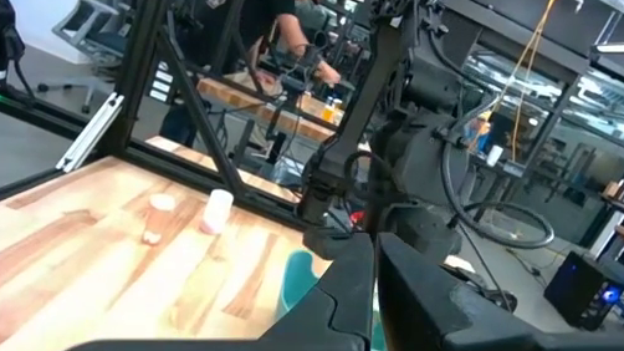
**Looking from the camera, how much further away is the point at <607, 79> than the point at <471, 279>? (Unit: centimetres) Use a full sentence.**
Relative to the point at <471, 279>, the point at <607, 79> is further back by 331 cm.

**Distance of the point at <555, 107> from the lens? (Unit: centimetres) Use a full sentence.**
The z-distance from the camera to the point at <555, 107> is 416 cm.

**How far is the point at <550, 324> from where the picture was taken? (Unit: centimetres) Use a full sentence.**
The depth of the point at <550, 324> is 270 cm.

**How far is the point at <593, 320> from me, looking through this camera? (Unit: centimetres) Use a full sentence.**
Seen from the camera, the point at <593, 320> lies at a depth of 281 cm.

